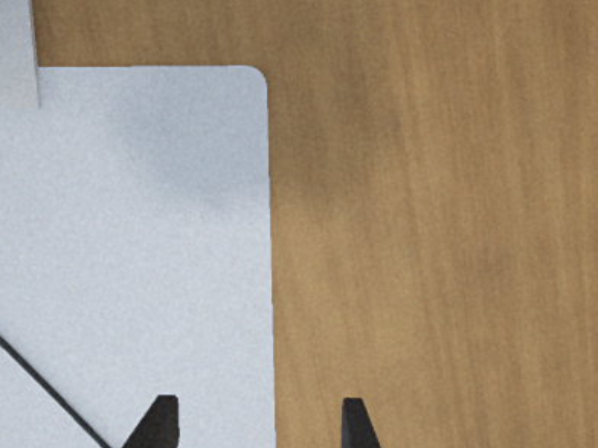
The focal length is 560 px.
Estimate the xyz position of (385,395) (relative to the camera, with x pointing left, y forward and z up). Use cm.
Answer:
(-4.2, 27.4, -8.4)

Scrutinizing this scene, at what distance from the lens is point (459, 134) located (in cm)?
24.9

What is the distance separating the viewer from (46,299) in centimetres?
25.8

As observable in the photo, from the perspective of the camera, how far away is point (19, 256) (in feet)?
0.833

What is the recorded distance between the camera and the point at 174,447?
128 mm

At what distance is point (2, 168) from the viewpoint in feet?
0.806

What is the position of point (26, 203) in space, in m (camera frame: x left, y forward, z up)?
(0.120, 0.249, 0.009)

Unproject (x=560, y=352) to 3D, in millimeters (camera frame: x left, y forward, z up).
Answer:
(-127, 271, -63)

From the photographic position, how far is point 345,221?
0.838 feet

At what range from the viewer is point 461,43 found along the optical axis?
24.1 cm

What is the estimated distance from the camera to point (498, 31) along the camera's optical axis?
0.240m

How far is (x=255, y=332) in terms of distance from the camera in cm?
26.4
